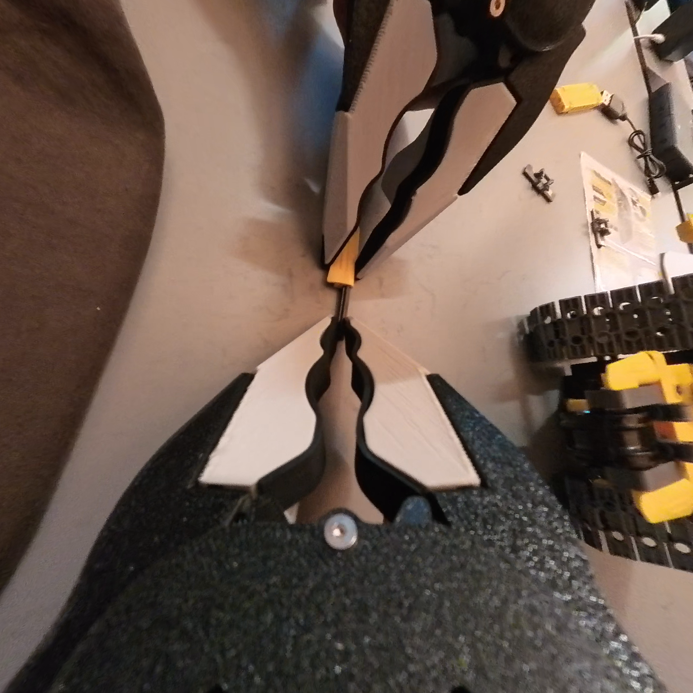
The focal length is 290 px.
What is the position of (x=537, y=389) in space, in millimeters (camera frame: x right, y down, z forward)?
(136, 31, 208)

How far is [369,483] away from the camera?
7.6 cm

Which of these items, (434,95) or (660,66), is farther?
(660,66)

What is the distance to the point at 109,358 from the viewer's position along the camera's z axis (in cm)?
11.5

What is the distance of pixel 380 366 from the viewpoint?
9.9 cm

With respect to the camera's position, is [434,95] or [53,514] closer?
[53,514]

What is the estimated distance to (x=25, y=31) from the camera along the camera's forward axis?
77 mm

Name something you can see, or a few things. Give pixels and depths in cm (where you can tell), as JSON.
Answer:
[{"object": "black cable", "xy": [643, 150]}, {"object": "printed sheet", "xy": [615, 210], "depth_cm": 30.5}]

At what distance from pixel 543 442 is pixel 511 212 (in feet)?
0.584

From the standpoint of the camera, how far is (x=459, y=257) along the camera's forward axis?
203 mm

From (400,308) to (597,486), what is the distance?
0.514 ft

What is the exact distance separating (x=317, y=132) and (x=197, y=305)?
5.08 inches

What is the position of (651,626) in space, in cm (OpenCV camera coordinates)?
(21.5, 19.8, 20.5)

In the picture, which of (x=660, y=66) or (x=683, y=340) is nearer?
(x=683, y=340)

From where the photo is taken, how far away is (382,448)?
7.2 cm

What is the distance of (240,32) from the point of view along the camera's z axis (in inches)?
6.57

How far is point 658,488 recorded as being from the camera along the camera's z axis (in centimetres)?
11.7

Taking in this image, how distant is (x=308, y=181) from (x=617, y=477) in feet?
0.682
